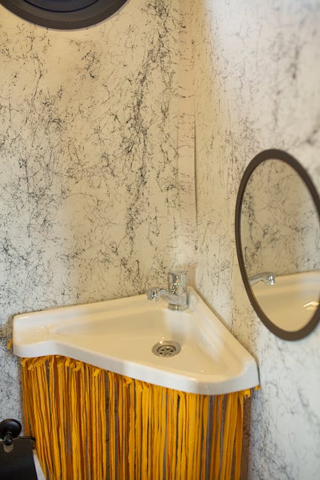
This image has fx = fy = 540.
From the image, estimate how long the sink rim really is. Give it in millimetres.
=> 495 mm
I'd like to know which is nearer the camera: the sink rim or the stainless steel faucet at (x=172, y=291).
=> the sink rim
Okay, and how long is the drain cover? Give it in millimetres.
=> 63 mm
